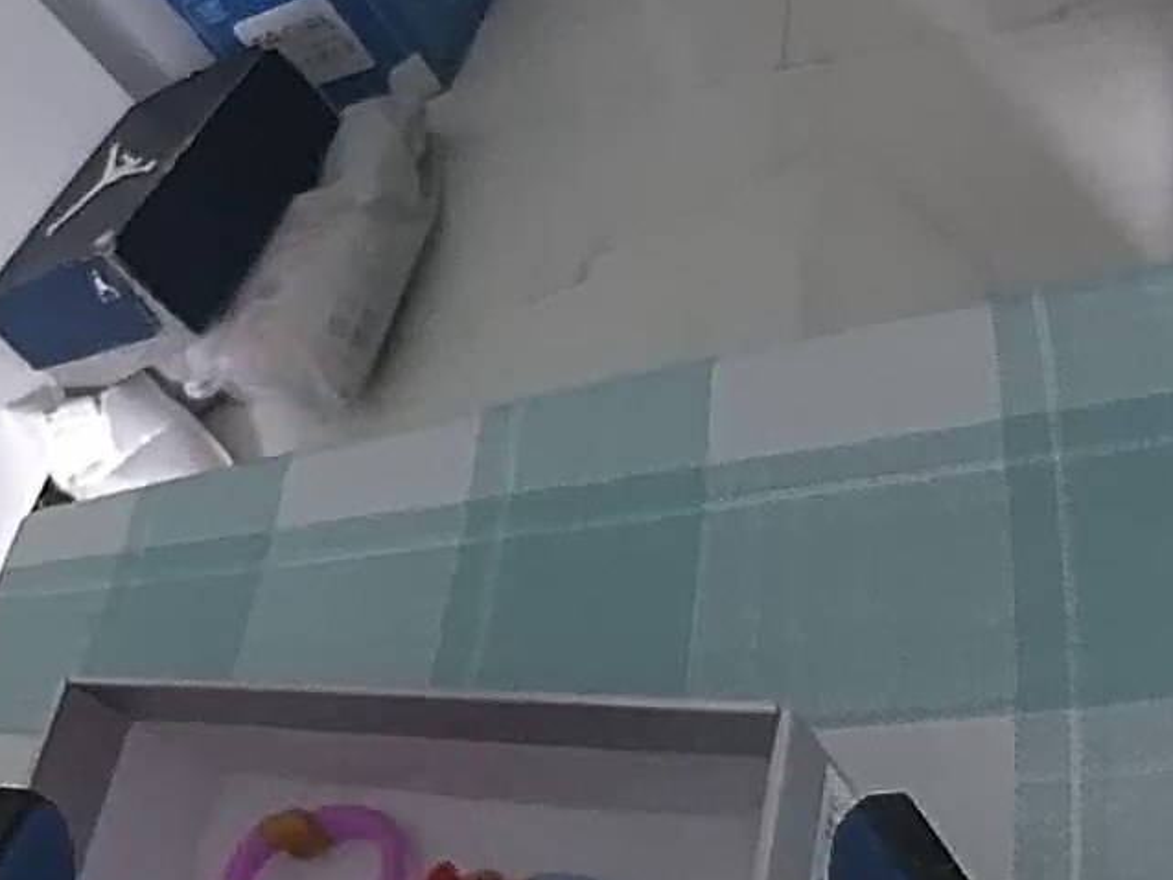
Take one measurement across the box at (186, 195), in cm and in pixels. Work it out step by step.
True span ≈ 40.7 cm
Endpoints: (42, 371), (292, 67)
Span in the image = √((292 - 42)² + (371 - 67)²) = 394 px
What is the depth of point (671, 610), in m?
0.262
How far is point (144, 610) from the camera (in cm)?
36.7
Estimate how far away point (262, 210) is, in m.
1.080
